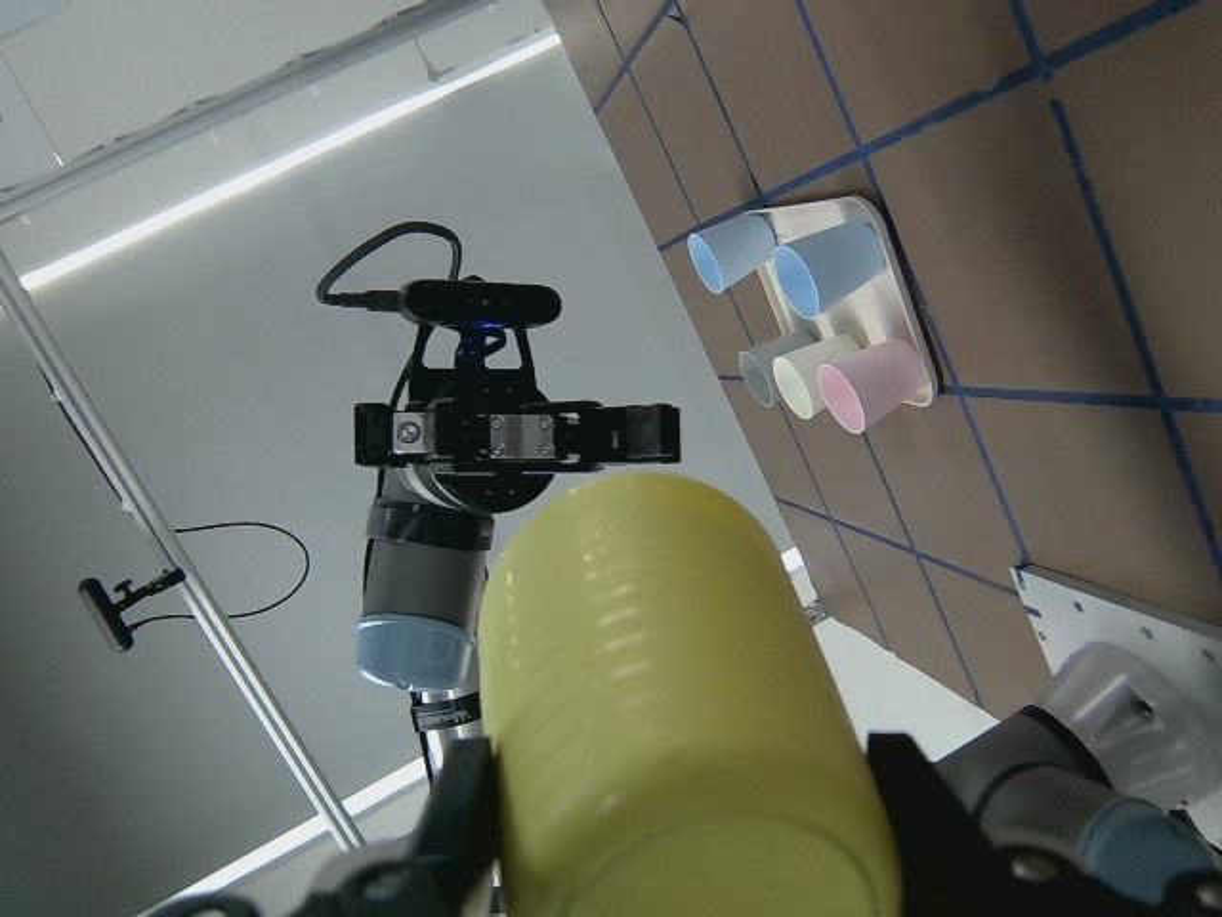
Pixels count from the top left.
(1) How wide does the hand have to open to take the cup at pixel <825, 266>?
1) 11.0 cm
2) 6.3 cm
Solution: 2)
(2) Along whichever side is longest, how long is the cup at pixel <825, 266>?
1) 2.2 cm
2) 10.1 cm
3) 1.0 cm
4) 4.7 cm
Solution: 2)
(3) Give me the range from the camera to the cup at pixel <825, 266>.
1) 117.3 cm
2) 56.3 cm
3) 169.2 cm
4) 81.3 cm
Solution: 4)
